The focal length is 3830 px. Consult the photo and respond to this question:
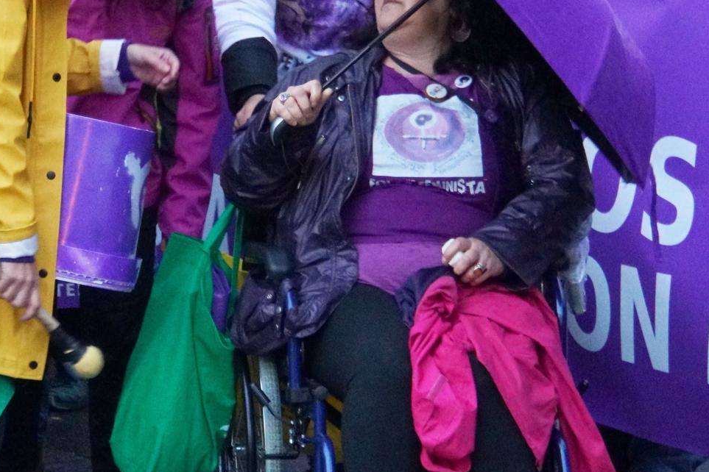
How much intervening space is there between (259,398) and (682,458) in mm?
3114

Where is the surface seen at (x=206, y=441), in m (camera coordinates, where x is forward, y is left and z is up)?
(9.55, 0.37, -0.51)

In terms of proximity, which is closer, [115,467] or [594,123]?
[594,123]

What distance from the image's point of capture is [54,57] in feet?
29.3

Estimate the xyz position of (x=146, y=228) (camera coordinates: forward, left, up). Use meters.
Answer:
(10.12, 0.55, 0.02)

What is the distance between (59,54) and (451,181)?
41.0 inches

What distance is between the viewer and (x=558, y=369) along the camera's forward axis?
29.2 feet

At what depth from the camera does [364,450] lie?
28.2 ft

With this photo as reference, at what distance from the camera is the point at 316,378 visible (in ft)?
29.6

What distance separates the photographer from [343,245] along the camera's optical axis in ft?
30.4

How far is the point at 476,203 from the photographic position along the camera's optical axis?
9.39 meters

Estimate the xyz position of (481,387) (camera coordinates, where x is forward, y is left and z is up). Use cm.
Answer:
(863, -29, -34)

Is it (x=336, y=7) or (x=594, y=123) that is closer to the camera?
(x=594, y=123)

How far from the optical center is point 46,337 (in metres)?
8.97

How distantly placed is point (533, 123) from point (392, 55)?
0.41 metres

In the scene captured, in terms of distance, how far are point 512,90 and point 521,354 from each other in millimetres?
921

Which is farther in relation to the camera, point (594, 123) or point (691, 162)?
point (691, 162)

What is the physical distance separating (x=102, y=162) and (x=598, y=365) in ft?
9.06

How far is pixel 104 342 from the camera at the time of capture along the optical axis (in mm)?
10089

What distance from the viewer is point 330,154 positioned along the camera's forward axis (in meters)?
9.24

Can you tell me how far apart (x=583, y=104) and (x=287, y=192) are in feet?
3.91
